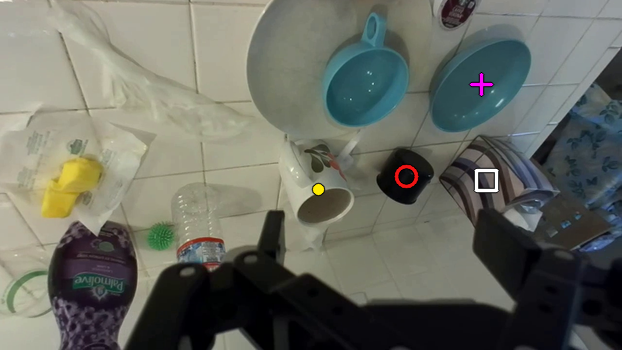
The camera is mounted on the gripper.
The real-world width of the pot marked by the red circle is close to 7.5 cm.
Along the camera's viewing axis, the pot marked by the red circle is 54.5 cm out.
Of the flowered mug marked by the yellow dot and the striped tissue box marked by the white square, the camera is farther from the striped tissue box.
